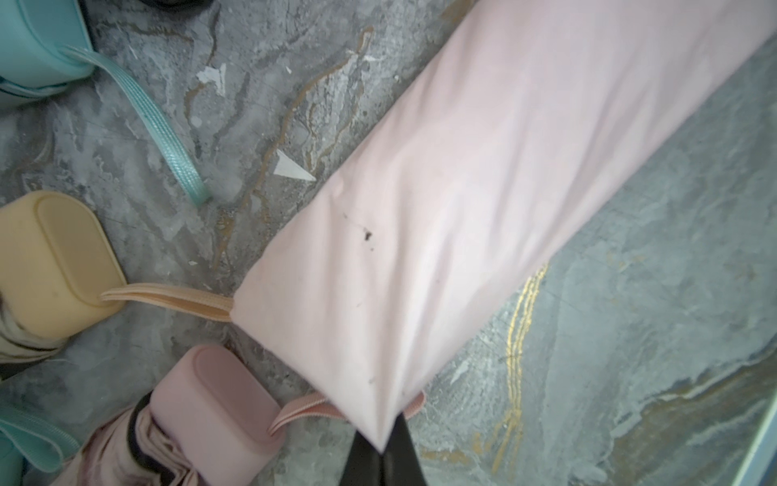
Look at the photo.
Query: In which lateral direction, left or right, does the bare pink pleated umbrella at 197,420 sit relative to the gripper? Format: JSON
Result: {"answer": "left"}
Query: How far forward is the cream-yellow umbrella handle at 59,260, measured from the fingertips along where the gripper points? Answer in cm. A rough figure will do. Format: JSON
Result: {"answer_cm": 3}
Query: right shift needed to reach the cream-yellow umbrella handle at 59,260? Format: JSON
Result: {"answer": false}
